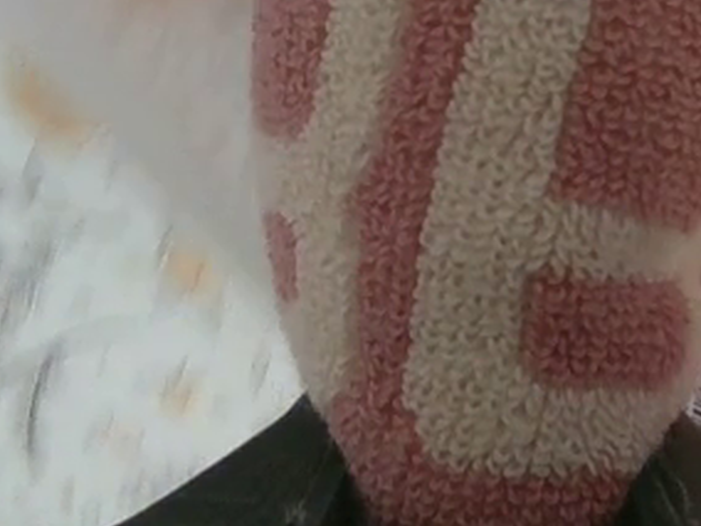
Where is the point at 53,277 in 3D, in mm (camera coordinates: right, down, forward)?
(-91, 4, 349)

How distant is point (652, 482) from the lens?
0.299 feet

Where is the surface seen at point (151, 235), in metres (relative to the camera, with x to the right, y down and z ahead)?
(-0.059, -0.009, 0.339)

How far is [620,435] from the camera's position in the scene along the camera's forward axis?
9.5 centimetres

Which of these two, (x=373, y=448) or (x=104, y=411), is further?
(x=104, y=411)

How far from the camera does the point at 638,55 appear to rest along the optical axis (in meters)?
0.088

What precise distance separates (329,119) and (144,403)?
0.884ft

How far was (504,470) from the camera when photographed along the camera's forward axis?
0.094 metres

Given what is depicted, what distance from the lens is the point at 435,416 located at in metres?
0.095

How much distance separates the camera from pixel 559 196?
90mm

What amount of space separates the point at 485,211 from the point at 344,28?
0.067ft

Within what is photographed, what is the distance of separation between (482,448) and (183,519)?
26 millimetres

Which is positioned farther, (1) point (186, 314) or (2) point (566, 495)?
(1) point (186, 314)

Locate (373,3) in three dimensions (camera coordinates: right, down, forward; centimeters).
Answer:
(0.2, -2.2, 9.3)

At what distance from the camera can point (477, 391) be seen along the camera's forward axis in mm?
94

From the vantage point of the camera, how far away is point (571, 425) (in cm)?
9.3

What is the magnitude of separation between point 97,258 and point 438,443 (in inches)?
10.39

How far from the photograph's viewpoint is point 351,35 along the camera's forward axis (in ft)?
0.309

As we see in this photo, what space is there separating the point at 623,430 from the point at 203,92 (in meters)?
0.249

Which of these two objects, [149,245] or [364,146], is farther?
[149,245]

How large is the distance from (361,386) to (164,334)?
0.255m
